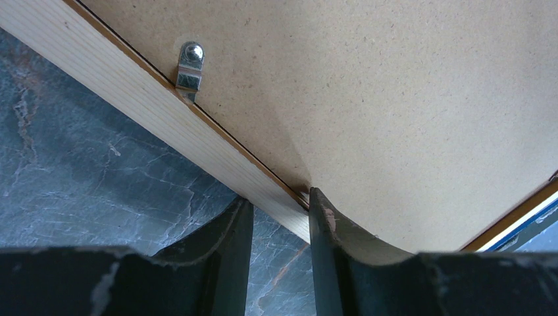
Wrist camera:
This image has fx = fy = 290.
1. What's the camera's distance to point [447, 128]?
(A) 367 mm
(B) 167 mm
B
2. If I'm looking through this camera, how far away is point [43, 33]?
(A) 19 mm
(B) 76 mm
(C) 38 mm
B
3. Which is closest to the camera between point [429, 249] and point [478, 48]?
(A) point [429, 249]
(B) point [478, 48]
B
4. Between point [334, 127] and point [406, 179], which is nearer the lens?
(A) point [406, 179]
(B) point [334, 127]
B
